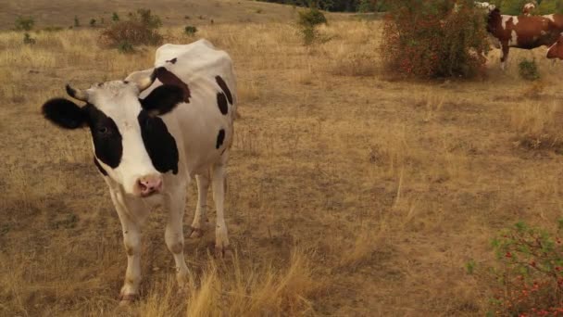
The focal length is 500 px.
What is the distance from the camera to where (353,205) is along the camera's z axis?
5652mm

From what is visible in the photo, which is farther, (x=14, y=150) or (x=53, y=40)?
(x=53, y=40)

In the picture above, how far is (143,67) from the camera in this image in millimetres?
13062

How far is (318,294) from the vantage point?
3951mm

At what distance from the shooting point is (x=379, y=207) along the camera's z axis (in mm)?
5562

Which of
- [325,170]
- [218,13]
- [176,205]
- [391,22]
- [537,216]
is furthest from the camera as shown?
[218,13]

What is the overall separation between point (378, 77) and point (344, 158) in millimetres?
5222

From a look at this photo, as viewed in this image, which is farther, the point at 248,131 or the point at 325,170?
the point at 248,131

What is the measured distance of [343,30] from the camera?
21.8 m

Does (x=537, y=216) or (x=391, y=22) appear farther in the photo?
(x=391, y=22)

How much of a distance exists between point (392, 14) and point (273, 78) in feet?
10.4

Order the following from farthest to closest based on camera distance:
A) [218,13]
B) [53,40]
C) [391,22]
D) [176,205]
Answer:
[218,13]
[53,40]
[391,22]
[176,205]

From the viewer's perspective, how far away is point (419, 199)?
557 centimetres

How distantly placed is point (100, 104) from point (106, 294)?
171 centimetres

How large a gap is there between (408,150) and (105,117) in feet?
16.0

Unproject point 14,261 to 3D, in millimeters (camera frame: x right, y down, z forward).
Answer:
(-2299, 889, 4328)

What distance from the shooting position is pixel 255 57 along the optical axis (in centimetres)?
1534

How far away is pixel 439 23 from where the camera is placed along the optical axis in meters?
11.2

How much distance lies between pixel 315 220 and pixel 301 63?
908 cm

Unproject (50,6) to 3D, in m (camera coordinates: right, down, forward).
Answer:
(-18.83, -12.42, 41.00)

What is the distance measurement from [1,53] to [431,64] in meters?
12.5

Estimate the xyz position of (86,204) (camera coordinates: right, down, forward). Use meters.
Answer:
(-2.19, 0.52, 5.65)

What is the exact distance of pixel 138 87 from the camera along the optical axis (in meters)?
3.28
